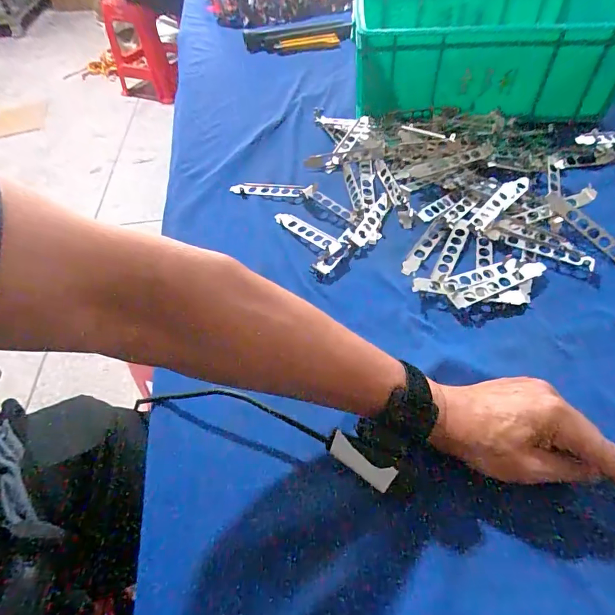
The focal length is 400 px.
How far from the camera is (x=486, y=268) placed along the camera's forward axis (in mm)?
456

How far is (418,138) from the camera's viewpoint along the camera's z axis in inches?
22.21

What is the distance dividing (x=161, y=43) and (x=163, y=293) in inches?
102.51

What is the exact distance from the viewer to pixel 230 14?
97.6cm

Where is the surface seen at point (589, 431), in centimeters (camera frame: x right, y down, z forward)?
(19.3, 8.3, 28.1)

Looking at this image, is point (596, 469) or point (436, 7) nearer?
point (596, 469)

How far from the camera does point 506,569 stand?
301 mm

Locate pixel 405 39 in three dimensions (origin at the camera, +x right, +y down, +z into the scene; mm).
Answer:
(140, -381, 541)

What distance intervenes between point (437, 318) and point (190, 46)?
3.040 feet

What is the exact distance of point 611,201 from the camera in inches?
19.83

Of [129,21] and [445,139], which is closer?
[445,139]

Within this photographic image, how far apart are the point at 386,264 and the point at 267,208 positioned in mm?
194

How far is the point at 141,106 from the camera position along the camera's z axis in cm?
228.2

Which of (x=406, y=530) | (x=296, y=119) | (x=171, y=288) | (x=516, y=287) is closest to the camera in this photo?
(x=171, y=288)

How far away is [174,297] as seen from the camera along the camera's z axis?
8.98 inches

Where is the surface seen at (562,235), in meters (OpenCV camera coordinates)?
(0.299, -0.086, 0.464)

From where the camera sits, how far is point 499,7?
72.8 cm

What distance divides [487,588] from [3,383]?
0.551m

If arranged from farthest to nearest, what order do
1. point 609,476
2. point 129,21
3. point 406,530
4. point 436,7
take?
point 129,21
point 436,7
point 406,530
point 609,476

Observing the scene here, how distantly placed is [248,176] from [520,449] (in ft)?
1.607

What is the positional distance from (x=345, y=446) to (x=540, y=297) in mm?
271

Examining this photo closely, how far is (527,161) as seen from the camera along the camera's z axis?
21.30 inches

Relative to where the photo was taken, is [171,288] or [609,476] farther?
[609,476]
